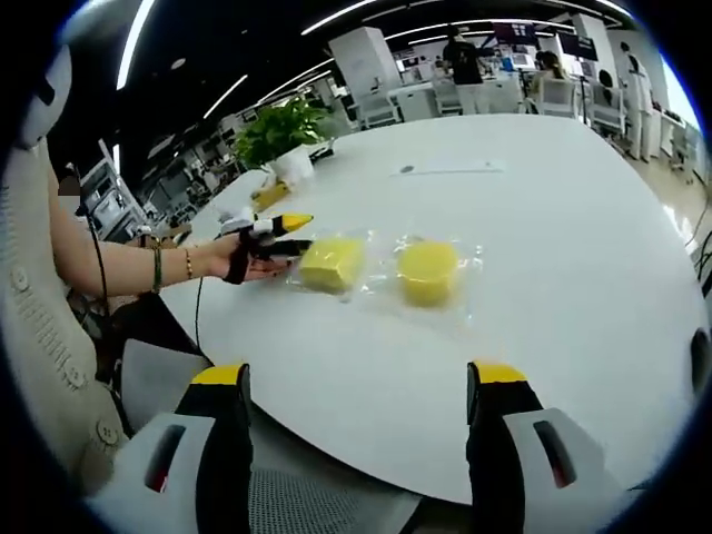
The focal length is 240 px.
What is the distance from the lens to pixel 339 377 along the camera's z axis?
253mm

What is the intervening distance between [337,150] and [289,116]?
0.343 m

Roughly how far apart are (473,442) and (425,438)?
14.6 centimetres

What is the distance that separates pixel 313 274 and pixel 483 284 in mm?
249

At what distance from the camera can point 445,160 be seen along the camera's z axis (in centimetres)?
54.3

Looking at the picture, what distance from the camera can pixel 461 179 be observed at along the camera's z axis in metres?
0.453

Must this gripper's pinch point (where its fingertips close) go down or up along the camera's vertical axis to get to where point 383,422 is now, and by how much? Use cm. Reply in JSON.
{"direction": "down", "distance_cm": 10.7}

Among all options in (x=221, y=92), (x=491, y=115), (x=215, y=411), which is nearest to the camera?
(x=215, y=411)

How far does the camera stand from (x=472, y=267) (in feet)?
0.955

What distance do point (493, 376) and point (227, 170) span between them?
6.242m

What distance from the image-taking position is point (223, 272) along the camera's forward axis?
353mm

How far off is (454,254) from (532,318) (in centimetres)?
12.5

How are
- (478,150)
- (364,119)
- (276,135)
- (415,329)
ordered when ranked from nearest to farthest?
(415,329), (478,150), (276,135), (364,119)

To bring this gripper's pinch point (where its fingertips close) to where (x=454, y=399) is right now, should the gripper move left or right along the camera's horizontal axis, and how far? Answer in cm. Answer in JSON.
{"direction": "right", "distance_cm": 8.4}

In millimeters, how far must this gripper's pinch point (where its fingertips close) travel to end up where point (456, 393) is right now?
131

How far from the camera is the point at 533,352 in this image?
0.181 m

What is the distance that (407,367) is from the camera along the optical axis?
233mm

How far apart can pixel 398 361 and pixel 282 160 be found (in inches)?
29.65

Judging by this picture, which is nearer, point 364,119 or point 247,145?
point 247,145

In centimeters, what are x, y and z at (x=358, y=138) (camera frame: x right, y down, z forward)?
(0.5, -60.8, 103.0)

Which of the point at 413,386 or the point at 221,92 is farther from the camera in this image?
the point at 221,92

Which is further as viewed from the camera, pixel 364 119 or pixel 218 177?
pixel 218 177

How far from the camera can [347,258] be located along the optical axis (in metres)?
0.346

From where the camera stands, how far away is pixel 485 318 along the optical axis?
234 millimetres

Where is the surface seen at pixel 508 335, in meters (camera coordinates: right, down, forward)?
(0.164, 0.079, 0.207)

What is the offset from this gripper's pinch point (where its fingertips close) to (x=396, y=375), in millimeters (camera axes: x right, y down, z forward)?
(31, 67, 103)

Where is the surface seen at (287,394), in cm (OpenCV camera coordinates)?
(-9.0, 16.8, 25.6)
